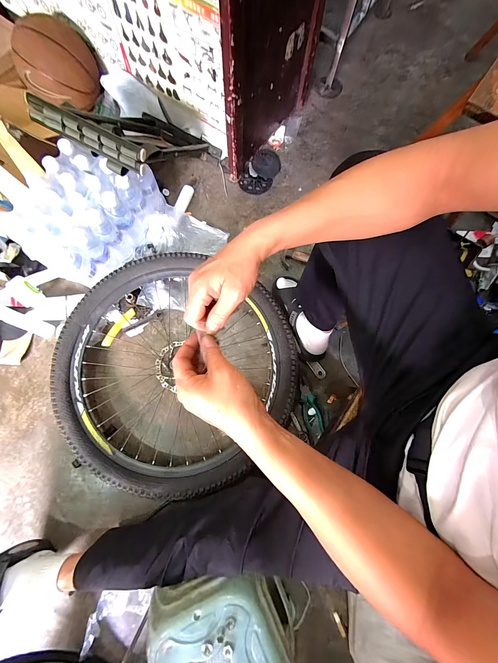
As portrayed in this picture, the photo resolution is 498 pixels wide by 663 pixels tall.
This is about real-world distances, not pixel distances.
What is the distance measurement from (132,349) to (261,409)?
0.604 m

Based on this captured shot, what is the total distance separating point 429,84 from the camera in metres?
1.112

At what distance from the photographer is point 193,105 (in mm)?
812

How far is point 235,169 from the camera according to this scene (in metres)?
0.875

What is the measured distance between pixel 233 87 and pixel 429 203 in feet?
1.979

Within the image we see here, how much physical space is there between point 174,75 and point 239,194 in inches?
13.98

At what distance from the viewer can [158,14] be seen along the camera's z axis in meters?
0.629

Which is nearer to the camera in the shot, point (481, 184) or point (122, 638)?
point (481, 184)

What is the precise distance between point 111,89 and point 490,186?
1.142 metres

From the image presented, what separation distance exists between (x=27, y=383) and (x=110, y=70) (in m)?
1.035

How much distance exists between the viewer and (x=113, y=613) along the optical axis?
639mm

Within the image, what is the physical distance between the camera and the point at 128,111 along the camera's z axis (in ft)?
3.062

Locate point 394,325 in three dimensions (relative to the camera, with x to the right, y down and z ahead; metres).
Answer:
(0.215, -0.009, 0.386)

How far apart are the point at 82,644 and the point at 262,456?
84.1 centimetres

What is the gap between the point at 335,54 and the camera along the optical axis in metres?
0.978

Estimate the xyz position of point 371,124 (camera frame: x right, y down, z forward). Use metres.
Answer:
(0.484, -0.819, 1.035)

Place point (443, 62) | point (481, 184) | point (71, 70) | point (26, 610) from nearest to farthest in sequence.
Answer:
point (481, 184), point (26, 610), point (71, 70), point (443, 62)

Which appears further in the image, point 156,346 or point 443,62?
point 443,62

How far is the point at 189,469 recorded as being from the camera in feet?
2.226

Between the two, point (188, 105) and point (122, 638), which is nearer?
point (122, 638)

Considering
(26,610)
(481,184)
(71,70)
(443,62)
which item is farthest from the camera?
(443,62)

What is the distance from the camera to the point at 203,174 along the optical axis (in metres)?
0.932

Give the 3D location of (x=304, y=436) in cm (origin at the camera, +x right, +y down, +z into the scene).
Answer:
(15.9, 30.4, 75.5)
